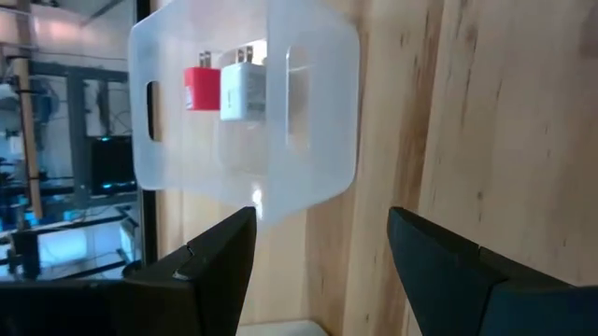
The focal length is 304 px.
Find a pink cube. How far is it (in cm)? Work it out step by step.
Position in the image: (200, 88)
Opposite edges: (201, 67), (201, 111)
Span in the image = 111 - 67 = 44 px
Real span ≈ 3.9 cm
Depth = focal length · real span / span in the image = 304 · 3.9 / 44 = 26.9 cm
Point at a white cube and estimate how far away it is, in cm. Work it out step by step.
Position in the image: (242, 91)
Opposite edges: (243, 62), (243, 120)
Span in the image = 120 - 62 = 58 px
Real span ≈ 4.5 cm
Depth = focal length · real span / span in the image = 304 · 4.5 / 58 = 23.6 cm
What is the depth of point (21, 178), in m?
2.567
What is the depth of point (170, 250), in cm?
44.8
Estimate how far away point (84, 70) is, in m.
2.584
